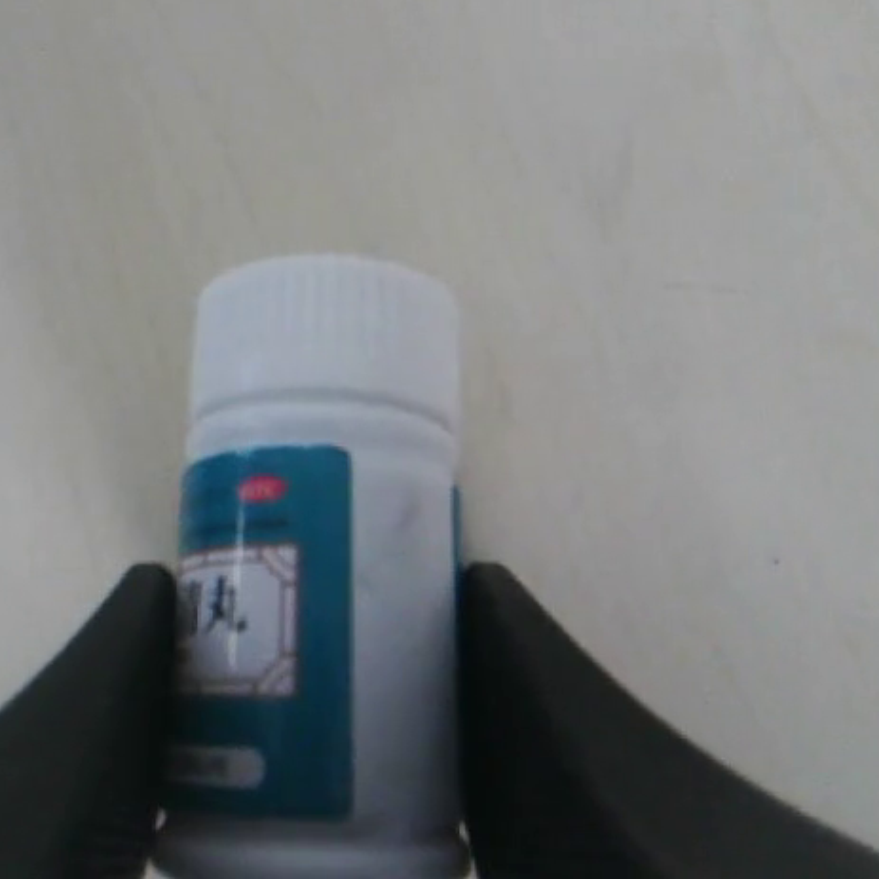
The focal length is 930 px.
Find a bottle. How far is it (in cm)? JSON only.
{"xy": [312, 766], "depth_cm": 9.2}
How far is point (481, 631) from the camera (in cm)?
10.2
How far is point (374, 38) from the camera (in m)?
0.17
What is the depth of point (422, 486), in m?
0.11
